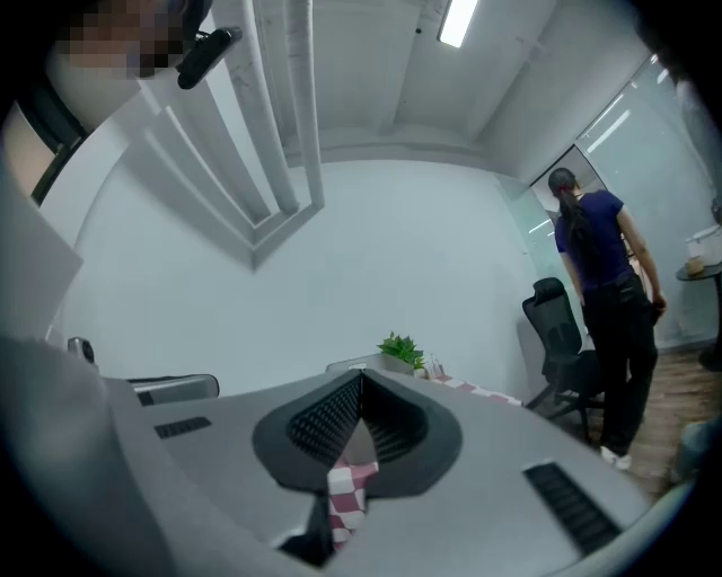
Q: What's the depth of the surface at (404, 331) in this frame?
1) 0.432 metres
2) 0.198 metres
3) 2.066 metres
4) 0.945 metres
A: 4
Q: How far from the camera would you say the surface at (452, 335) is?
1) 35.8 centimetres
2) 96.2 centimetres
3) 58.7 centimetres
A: 2
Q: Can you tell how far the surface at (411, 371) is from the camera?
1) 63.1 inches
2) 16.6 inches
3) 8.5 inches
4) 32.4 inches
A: 2
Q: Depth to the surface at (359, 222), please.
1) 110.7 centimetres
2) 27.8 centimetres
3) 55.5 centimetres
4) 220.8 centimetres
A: 1
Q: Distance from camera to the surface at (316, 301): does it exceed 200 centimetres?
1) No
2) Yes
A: 1
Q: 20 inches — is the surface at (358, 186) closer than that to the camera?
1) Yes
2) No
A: 2
